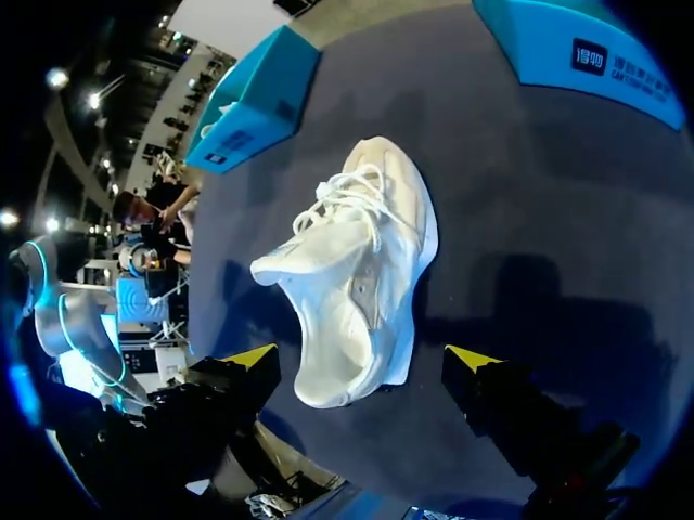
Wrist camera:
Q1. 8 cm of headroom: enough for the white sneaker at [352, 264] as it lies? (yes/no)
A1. no

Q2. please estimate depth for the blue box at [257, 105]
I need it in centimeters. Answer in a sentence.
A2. From the viewpoint of this photo, the blue box at [257, 105] is 29.9 cm away.

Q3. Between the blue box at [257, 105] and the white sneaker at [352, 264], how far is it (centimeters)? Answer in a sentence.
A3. The 3D distance between the white sneaker at [352, 264] and the blue box at [257, 105] comes to 36.7 cm.

